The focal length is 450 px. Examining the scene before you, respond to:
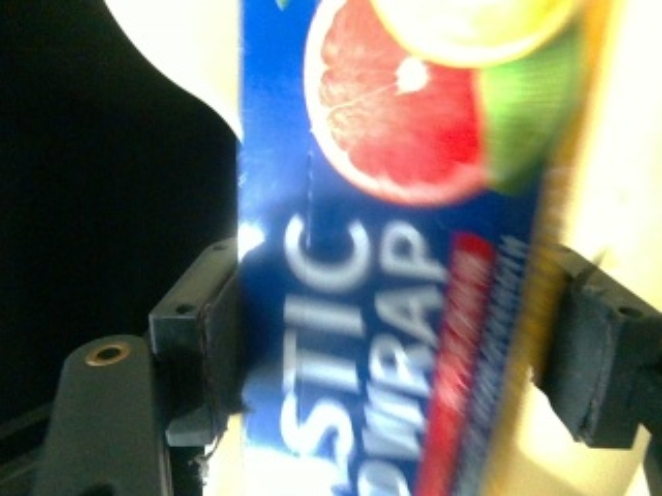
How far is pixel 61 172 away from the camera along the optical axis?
759 mm

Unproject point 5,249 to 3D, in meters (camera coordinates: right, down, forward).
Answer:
(-0.526, 0.002, 0.730)

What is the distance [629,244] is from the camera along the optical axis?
0.632ft

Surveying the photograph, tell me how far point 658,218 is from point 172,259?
819 millimetres

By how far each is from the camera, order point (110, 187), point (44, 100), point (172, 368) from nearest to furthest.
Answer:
point (172, 368)
point (44, 100)
point (110, 187)

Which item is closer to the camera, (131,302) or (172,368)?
(172,368)

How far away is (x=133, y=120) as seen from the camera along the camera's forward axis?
78.8 centimetres

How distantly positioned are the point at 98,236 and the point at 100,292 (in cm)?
10.9

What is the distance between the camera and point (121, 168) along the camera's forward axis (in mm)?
800

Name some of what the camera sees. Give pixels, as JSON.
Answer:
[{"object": "box", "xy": [385, 156]}]

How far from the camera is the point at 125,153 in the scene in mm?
796

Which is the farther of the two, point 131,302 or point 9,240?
point 131,302

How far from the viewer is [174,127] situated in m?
0.81

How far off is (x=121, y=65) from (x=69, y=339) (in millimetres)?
504

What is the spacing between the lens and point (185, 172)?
0.83 metres

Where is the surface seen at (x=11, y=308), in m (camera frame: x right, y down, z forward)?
(-0.534, 0.102, 0.756)

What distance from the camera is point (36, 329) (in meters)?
0.79

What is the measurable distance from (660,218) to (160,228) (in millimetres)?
807
